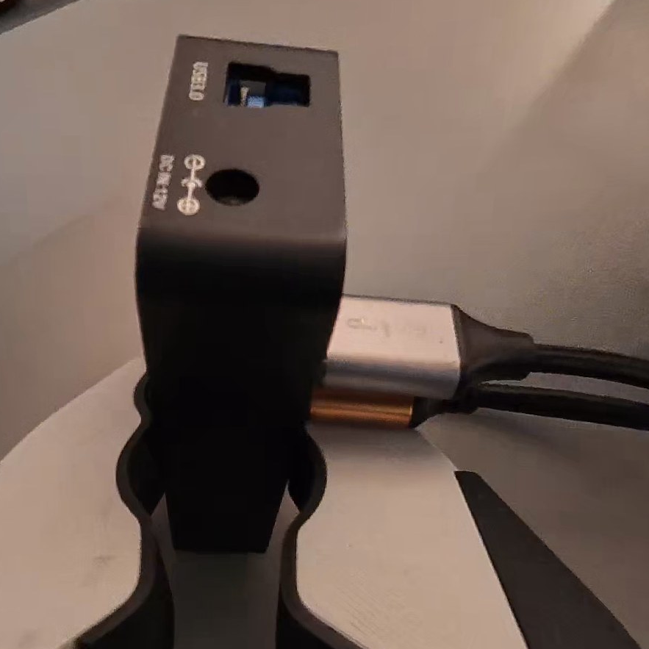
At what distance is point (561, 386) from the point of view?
0.207 m

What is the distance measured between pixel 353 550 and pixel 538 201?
211mm

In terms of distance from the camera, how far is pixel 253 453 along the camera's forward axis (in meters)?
0.099

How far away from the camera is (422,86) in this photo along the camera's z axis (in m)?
0.286

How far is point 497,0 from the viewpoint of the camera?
0.339 metres

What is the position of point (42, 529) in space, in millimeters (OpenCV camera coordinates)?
(-40, 29, 75)

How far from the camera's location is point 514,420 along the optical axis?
0.197 metres

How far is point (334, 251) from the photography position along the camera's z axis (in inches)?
2.73

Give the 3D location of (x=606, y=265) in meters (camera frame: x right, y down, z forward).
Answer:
(0.103, -0.019, 0.247)

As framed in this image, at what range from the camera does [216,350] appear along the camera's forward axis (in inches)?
3.01

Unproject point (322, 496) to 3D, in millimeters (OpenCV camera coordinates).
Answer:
(-1, 26, 87)

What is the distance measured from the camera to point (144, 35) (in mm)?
265

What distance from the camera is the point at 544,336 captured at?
0.221 meters
